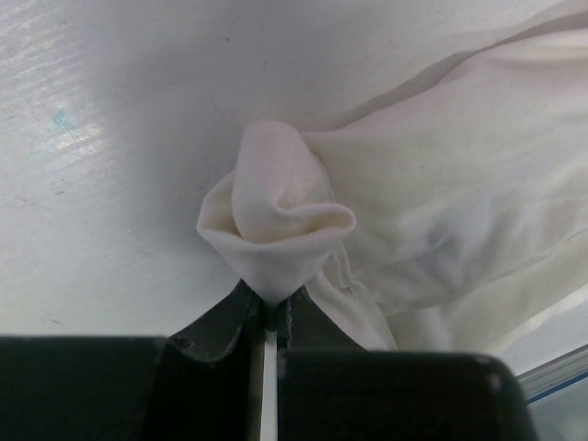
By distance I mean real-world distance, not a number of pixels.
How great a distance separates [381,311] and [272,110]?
0.365ft

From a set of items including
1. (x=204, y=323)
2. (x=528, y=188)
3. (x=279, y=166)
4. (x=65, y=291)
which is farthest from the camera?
(x=528, y=188)

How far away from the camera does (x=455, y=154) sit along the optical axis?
0.416 feet

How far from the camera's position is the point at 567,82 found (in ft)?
0.410

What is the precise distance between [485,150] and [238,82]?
82 mm

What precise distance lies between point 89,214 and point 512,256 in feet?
0.550

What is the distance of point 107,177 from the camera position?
4.44 inches

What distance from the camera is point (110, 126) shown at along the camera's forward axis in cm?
10.4

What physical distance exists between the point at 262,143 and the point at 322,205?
24mm

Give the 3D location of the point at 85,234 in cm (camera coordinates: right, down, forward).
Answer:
(-6.5, 0.4, 12.2)

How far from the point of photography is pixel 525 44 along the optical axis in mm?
122

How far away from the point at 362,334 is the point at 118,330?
10.1 cm

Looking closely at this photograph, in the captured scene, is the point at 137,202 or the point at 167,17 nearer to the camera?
the point at 167,17

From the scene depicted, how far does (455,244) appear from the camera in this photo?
0.543 feet

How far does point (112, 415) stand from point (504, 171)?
150 millimetres

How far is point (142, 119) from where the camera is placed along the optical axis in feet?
0.345

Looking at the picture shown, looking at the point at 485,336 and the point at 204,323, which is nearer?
the point at 204,323

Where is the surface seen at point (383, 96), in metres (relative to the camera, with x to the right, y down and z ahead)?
(0.028, -0.039, 0.123)

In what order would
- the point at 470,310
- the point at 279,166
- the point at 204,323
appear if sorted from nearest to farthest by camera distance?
1. the point at 204,323
2. the point at 279,166
3. the point at 470,310

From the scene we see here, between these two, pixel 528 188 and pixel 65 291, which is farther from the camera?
pixel 528 188

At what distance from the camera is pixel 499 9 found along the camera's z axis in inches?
4.56

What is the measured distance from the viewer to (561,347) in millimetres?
330

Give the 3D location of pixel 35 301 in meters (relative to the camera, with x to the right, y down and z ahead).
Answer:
(-0.089, 0.028, 0.133)
